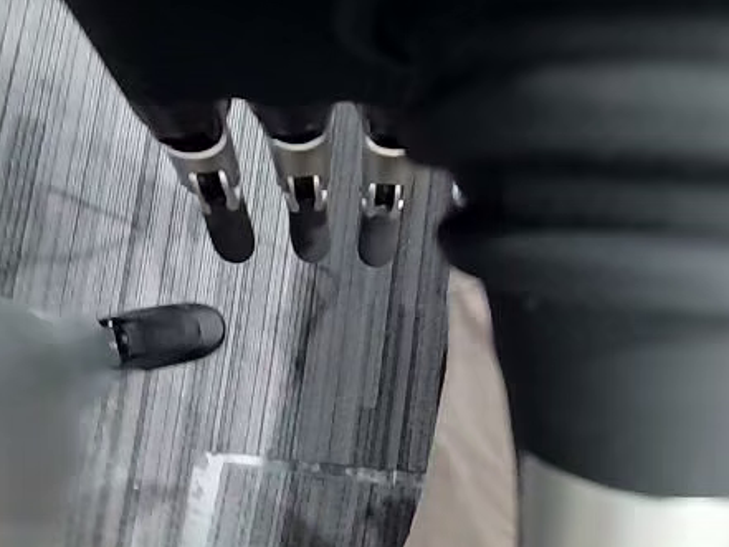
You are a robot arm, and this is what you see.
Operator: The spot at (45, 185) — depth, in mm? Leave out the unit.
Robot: 551
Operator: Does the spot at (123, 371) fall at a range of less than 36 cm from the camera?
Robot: No.
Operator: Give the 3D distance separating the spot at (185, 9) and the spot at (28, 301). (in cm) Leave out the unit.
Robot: 57.9
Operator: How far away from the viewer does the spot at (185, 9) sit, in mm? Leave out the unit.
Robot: 65
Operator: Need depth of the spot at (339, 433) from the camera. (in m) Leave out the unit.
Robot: 0.602
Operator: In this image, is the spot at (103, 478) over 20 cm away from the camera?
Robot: Yes.
